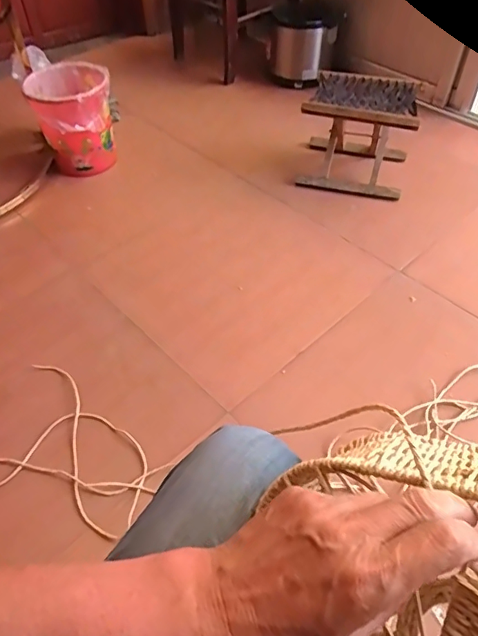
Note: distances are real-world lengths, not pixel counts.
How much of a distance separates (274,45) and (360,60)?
0.329 m

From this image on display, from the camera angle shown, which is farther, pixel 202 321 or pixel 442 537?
pixel 202 321

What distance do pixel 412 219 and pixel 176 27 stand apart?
4.263 feet

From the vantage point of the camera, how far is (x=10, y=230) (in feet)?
4.522

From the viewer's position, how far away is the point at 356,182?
1.432m

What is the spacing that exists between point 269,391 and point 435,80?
135.2 centimetres

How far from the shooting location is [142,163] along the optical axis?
5.010 feet

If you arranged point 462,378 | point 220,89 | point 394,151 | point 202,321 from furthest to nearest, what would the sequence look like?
point 220,89
point 394,151
point 202,321
point 462,378

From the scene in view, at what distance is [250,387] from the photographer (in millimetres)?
1056

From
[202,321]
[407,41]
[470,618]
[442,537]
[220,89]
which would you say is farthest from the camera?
[220,89]

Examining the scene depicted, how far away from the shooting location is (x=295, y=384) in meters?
1.031

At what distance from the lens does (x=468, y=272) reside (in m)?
1.217

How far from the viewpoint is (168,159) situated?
1.542 meters

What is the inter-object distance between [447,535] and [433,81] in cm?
182.9

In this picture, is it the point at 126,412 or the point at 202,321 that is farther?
the point at 202,321

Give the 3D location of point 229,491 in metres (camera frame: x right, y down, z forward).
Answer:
(-0.008, 0.145, 0.407)

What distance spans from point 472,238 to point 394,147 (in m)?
0.421

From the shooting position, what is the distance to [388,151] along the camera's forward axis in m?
1.543

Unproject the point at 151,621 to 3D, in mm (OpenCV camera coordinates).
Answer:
(-46, 162, 259)

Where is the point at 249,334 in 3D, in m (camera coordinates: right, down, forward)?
(0.025, 0.038, 1.136)

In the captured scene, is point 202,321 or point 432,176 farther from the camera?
point 432,176

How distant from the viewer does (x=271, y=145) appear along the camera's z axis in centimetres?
159.0

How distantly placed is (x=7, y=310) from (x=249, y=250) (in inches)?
24.65
